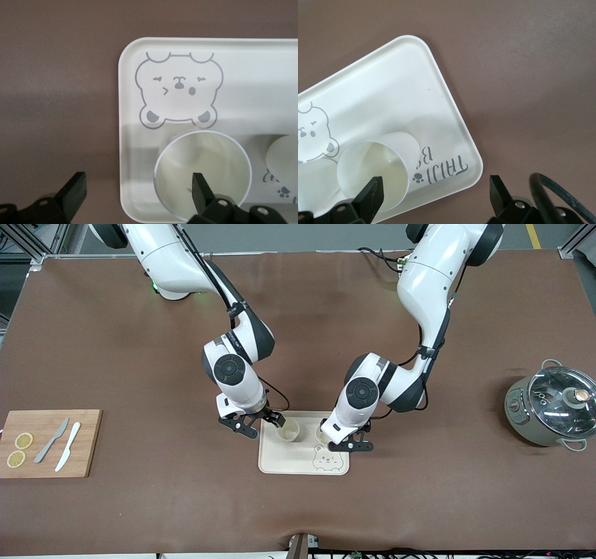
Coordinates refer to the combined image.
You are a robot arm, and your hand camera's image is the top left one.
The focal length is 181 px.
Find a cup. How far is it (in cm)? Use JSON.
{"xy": [186, 158], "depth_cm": 22.2}
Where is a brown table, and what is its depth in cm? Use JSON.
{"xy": [56, 93], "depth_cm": 21.7}
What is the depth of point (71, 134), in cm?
22.3
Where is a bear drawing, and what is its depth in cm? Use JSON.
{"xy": [179, 89], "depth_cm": 21.3}
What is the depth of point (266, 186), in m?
0.227
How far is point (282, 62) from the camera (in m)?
0.209
